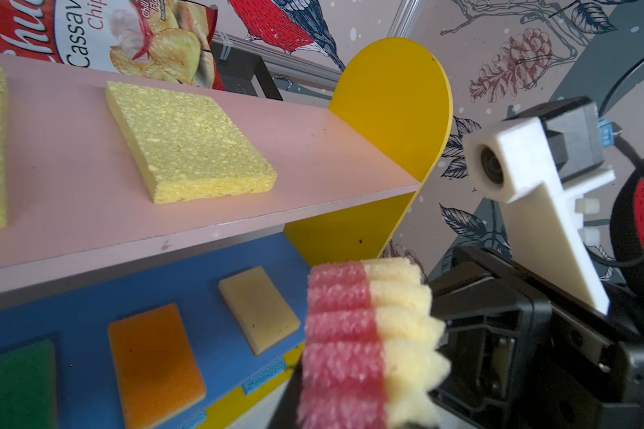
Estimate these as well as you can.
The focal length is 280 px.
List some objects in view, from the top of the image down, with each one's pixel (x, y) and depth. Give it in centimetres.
- yellow sponge: [183, 146], 17.9 cm
- beige sponge: [263, 316], 39.4 cm

